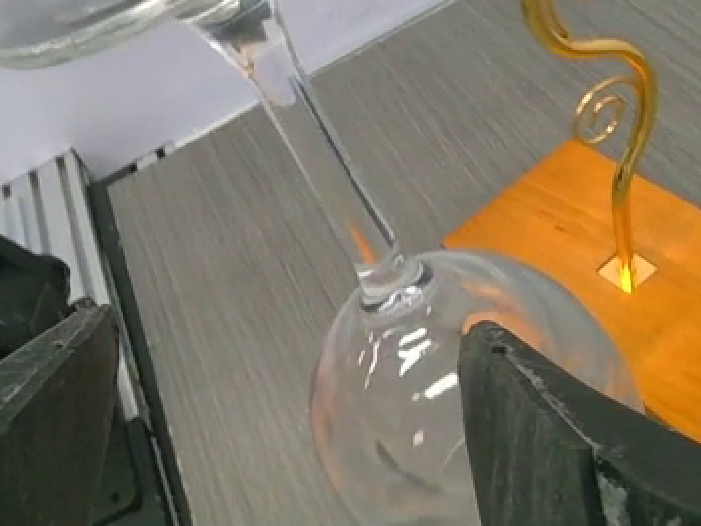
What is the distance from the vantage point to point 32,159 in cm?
80.9

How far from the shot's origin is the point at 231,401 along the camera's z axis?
1.872ft

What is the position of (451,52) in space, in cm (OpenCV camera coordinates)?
(8.5, -17.9, 73.0)

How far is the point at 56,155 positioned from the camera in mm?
817

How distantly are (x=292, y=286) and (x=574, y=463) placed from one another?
532 mm

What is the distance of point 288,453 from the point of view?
53.1 cm

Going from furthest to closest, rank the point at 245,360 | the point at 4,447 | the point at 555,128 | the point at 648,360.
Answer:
1. the point at 555,128
2. the point at 245,360
3. the point at 648,360
4. the point at 4,447

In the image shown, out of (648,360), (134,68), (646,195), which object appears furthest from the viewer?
(134,68)

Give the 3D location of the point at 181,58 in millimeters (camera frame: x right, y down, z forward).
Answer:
(-161, -194, 800)

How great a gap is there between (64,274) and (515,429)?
48.0 cm

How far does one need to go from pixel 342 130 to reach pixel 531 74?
157mm

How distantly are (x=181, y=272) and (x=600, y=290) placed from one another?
318 millimetres

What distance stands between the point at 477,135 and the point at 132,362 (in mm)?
308

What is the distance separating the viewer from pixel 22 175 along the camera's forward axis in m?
0.818

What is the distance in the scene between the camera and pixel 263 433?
0.547 m

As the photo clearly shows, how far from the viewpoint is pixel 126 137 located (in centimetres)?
83.3

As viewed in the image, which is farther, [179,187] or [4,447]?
[179,187]

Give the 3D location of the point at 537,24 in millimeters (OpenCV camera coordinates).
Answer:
(79, -101, 367)

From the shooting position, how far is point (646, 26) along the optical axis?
67.1cm

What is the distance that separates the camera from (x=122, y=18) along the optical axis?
10.4cm

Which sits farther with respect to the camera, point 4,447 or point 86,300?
point 86,300

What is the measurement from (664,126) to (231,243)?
32.6 cm
